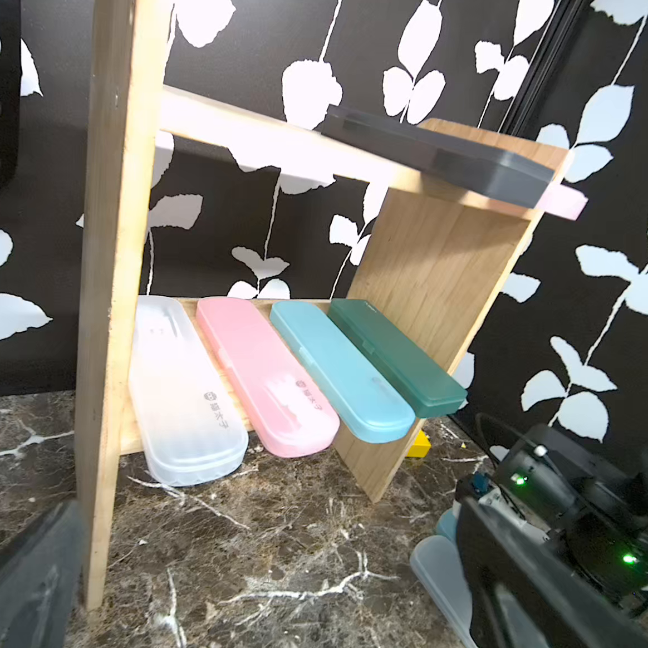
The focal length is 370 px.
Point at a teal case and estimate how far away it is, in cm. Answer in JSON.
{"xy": [432, 392], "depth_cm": 39.8}
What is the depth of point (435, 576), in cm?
46.6
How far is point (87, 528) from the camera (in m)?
0.323
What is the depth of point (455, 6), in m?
0.600
